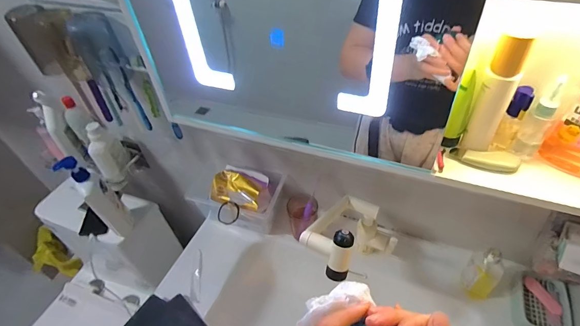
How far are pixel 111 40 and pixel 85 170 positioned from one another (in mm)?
370

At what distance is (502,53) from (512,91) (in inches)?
2.25

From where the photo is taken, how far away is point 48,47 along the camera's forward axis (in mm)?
674

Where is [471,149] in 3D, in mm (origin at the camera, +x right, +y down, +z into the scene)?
(265, -19, 484)

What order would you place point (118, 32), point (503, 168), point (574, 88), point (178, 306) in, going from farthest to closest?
point (178, 306) → point (118, 32) → point (503, 168) → point (574, 88)

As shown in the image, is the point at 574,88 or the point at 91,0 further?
the point at 91,0

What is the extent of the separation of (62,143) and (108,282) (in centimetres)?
52.0

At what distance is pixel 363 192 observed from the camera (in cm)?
80.3

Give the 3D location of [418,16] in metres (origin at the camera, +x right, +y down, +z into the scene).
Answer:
(0.299, -0.337, 0.786)

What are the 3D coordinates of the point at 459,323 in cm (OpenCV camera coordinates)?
(34.8, 33.1, 66.6)

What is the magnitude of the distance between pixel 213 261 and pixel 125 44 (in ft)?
1.61

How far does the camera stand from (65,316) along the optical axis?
112.7 cm

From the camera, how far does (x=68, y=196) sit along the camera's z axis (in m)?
1.12

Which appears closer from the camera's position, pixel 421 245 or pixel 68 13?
pixel 68 13

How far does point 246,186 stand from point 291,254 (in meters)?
0.20

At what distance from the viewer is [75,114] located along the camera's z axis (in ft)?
3.08

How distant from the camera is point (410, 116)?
0.87 metres

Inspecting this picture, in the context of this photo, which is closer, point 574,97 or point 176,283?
point 574,97

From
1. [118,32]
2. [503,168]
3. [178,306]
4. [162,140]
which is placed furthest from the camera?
[162,140]

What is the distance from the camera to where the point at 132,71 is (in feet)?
2.17

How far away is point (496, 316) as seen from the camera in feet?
2.08

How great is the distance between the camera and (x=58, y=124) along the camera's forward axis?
37.39 inches

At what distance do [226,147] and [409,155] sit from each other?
19.90 inches
